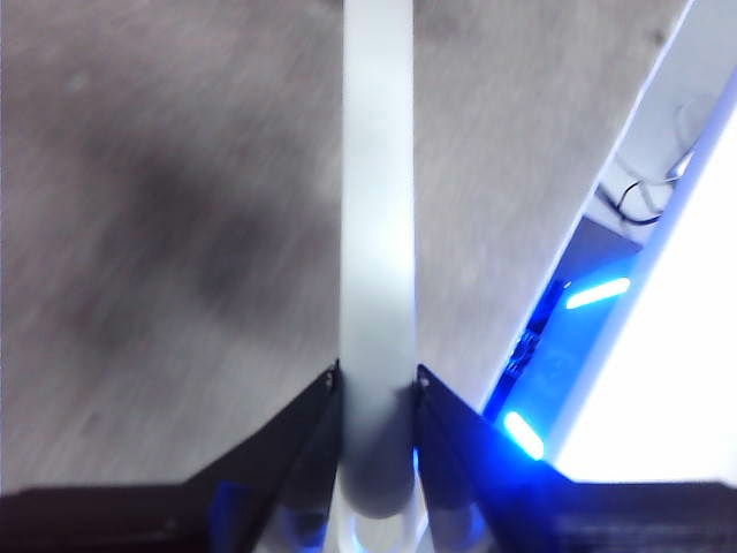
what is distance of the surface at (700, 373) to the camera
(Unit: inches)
It's 9.9 in away.
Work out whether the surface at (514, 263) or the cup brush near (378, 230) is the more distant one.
That would be the surface at (514, 263).
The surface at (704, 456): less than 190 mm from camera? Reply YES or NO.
NO
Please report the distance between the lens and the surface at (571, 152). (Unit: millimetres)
The camera is 254 mm from the surface at (571, 152).
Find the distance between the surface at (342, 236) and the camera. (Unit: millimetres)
Approximately 117 mm.
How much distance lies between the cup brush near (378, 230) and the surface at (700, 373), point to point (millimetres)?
Close to 214 mm.
